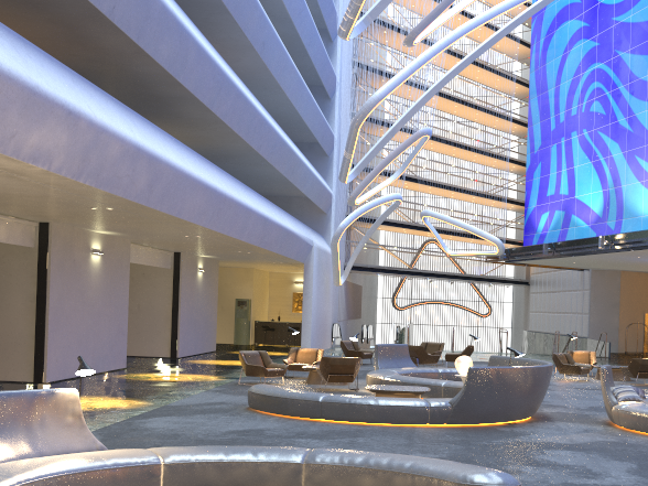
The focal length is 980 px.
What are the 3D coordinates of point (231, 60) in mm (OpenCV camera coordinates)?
(-2749, -5498, 30241)

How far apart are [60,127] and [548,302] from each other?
49.1 meters

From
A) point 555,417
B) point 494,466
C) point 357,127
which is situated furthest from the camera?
point 357,127

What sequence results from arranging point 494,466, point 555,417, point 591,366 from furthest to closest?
1. point 591,366
2. point 555,417
3. point 494,466

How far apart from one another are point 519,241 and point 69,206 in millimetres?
48498

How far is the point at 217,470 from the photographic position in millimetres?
9328

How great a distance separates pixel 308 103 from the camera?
35213 millimetres

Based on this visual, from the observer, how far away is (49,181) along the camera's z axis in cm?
1391

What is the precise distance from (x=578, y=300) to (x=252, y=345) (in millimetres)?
18752

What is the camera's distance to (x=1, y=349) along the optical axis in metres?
21.3

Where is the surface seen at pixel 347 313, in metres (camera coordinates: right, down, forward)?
(1.27, 3.76, 51.94)

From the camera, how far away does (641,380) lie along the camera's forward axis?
92.0ft

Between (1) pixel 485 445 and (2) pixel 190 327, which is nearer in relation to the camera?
(1) pixel 485 445

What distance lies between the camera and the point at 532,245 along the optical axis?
133ft

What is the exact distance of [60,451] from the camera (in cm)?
915

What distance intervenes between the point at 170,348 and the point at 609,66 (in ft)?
66.0

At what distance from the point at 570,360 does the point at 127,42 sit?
15.4 m

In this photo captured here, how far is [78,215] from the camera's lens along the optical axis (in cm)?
1944

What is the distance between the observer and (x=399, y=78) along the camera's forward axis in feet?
94.5

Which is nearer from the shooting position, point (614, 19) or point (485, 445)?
point (485, 445)

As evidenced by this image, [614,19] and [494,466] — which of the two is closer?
[494,466]

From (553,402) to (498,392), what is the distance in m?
5.09

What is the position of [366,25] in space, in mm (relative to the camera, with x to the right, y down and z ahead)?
(1104, -5523, 25366)
